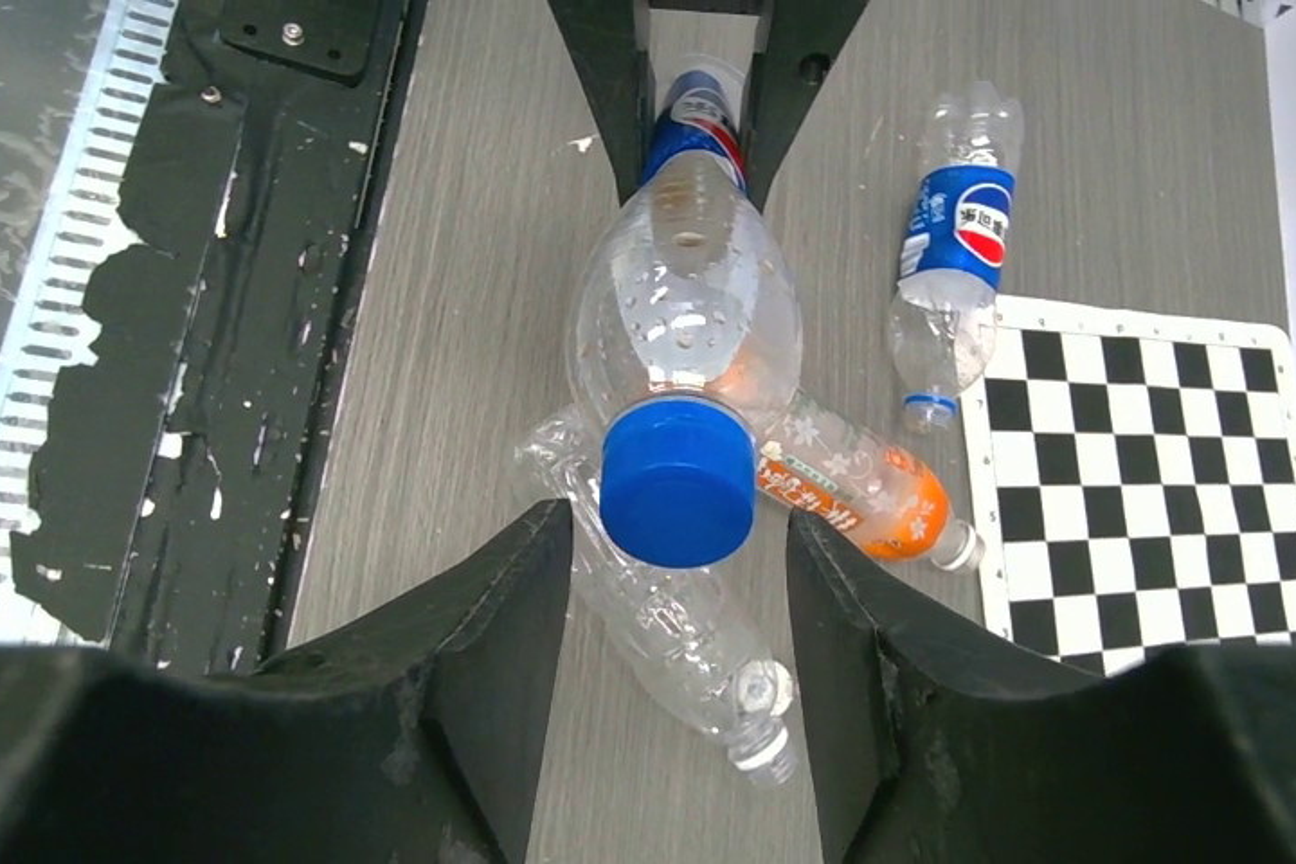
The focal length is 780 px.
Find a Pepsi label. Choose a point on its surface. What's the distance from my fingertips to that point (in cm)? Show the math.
Where the fingertips would meet: pixel (673, 522), depth ≈ 14.9 cm
Pepsi label: pixel (958, 225), depth ≈ 47.1 cm
Forward = object depth - fingertip depth = 47.1 - 14.9 = 32.2 cm
Right of the fingertips ≈ 16.6 cm
Down from the fingertips ≈ -14.3 cm
Total distance = √(forward² + right² + down²) = √(32.2² + 16.6² + (-14.3)²) = 38.9 cm
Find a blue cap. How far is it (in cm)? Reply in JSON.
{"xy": [677, 449], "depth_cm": 14.1}
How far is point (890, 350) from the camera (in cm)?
48.7
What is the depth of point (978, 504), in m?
0.501
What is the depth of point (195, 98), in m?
0.384
